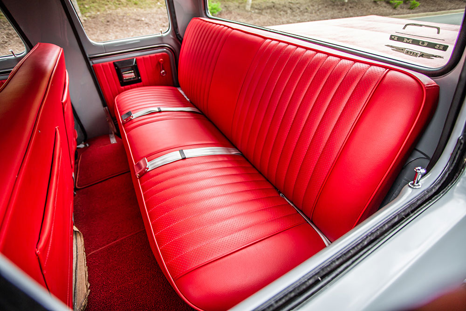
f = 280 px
Which is the more distant of the interior side panel at pixel 146,70 and the seat backrest at pixel 307,115?
Answer:
The interior side panel
what is distance between the seat backrest at pixel 307,115 and the interior side panel at pixel 146,70
Answer:
1.61 m
